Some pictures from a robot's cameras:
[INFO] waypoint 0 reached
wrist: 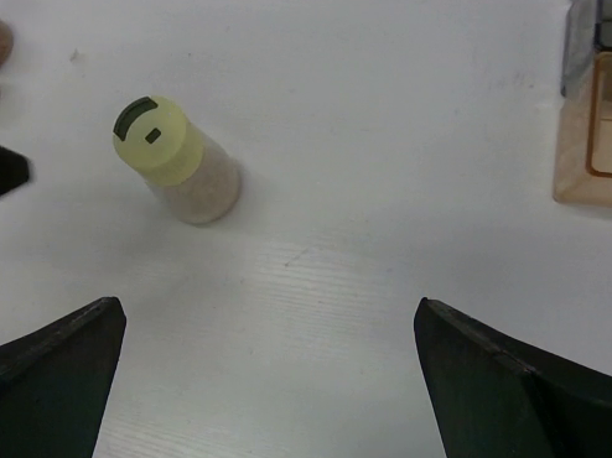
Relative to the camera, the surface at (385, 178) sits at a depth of 36.9 cm.
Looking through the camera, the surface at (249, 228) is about 37.0 cm away.
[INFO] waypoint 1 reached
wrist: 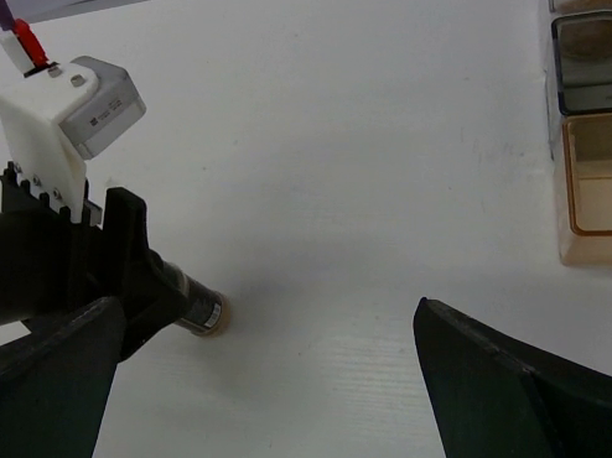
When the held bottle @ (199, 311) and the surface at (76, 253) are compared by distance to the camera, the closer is the surface at (76, 253).
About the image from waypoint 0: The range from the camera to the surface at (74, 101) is 41.4 cm.
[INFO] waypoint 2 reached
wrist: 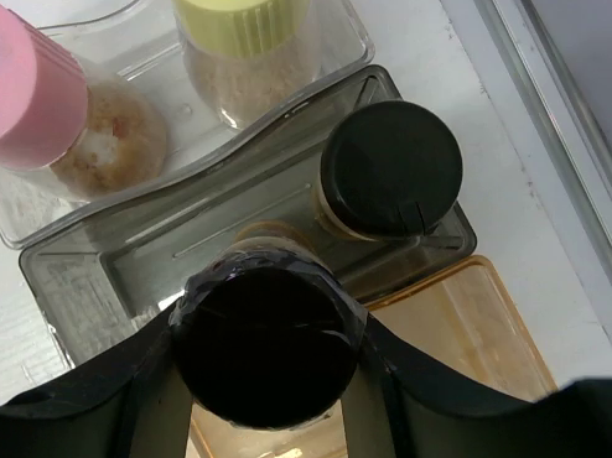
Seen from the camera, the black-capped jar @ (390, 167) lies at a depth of 14.0 cm.
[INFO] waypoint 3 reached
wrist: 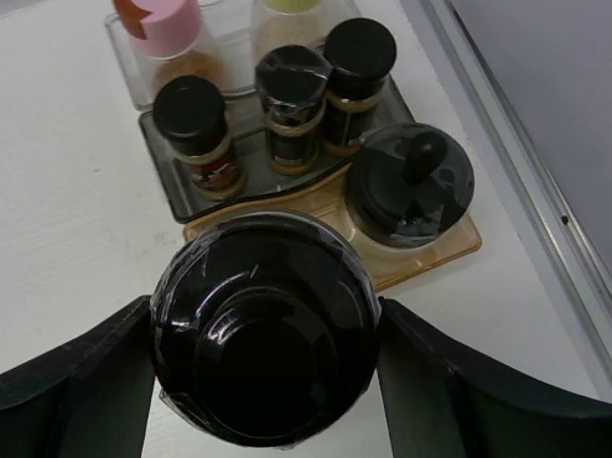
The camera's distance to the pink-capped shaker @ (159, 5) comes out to 26.9 cm.
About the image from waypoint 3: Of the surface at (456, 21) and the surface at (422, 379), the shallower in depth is the surface at (422, 379).
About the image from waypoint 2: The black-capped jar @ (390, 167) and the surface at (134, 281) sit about 15.7 cm from each other.
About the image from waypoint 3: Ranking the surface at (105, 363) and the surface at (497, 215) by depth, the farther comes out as the surface at (497, 215).
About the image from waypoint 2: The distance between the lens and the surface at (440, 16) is 25.3 cm.
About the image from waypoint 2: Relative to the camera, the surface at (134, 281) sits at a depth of 24.3 cm.
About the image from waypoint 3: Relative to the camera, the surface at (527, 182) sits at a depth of 38.7 cm.
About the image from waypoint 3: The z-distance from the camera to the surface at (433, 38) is 41.6 cm.
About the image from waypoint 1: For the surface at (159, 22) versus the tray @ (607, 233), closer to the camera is the tray @ (607, 233).
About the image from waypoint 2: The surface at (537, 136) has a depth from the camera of 26.9 cm.
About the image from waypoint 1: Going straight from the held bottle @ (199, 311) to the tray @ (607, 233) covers 26.5 cm.
